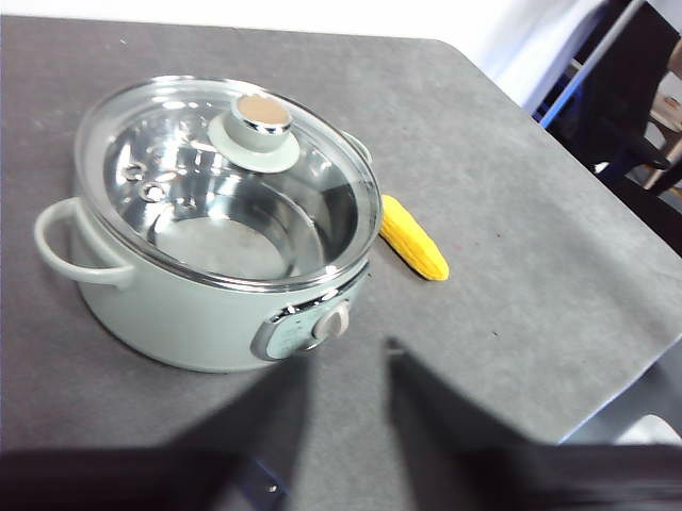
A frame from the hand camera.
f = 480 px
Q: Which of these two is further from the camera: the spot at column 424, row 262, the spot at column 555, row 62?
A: The spot at column 555, row 62.
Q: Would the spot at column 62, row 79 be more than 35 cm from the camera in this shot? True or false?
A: True.
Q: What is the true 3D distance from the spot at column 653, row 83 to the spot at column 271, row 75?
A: 138.6 cm.
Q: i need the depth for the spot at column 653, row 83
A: 155.6 cm.
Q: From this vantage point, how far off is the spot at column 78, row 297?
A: 41.6 cm.
